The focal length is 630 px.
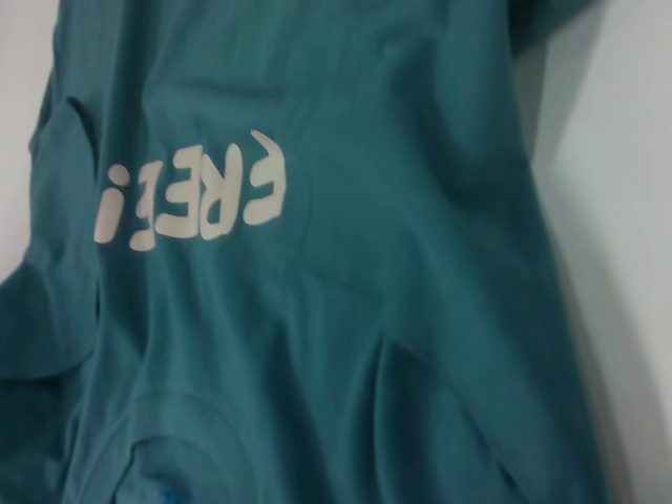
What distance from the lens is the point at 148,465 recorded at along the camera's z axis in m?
0.352

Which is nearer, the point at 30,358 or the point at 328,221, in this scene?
the point at 328,221

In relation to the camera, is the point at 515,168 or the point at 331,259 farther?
the point at 331,259

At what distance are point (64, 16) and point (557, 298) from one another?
0.495 metres

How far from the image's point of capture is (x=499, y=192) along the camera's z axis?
22.1 centimetres

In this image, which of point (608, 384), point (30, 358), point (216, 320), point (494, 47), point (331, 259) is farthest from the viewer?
point (30, 358)

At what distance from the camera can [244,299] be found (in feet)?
1.009

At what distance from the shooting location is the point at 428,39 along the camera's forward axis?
0.827 ft

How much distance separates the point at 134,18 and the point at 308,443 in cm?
30.7

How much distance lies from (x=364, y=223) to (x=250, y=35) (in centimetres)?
14.4

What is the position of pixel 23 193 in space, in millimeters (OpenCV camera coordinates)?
(-280, -54, 565)

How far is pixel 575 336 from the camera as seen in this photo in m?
0.202

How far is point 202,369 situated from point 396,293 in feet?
0.433

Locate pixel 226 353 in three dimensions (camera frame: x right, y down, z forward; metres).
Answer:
(-0.056, 0.048, 0.308)

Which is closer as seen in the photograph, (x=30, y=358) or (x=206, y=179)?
(x=206, y=179)

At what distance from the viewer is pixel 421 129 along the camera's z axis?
247 mm

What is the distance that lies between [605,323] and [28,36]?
24.05 inches

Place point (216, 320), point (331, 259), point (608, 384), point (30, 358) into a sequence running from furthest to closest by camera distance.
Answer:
point (30, 358) > point (216, 320) > point (331, 259) > point (608, 384)

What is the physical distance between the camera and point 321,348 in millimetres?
271

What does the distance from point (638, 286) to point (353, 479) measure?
4.71 inches

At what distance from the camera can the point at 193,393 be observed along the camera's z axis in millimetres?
331

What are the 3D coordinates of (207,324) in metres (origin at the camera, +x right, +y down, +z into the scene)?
(-0.069, 0.036, 0.328)

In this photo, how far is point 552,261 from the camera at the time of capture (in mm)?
204
